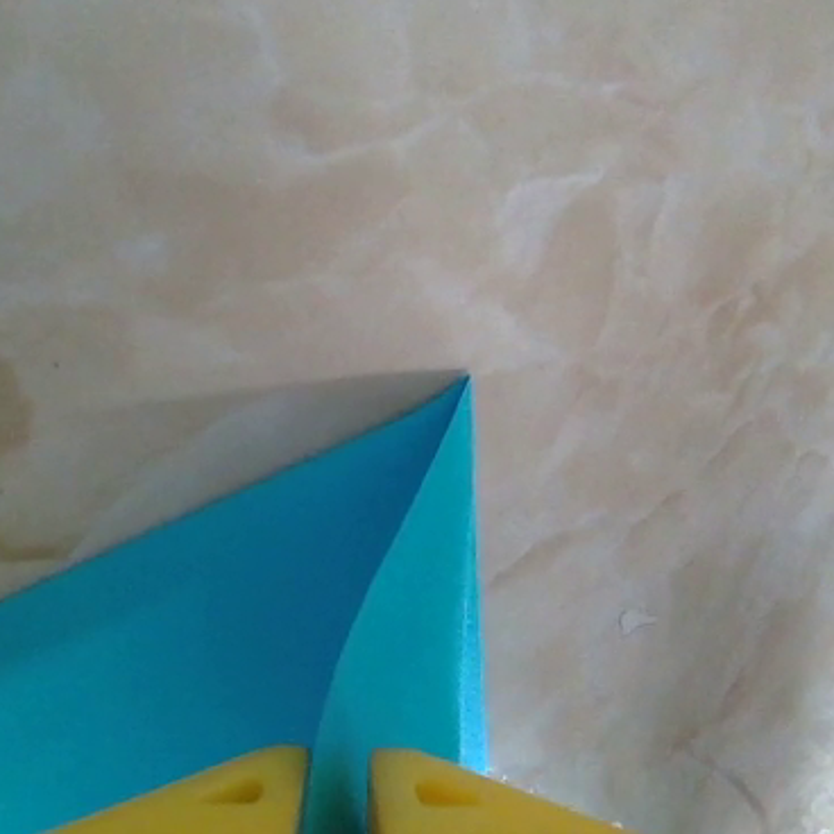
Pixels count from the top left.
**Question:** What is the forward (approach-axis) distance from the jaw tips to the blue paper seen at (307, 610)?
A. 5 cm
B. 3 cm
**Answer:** B.

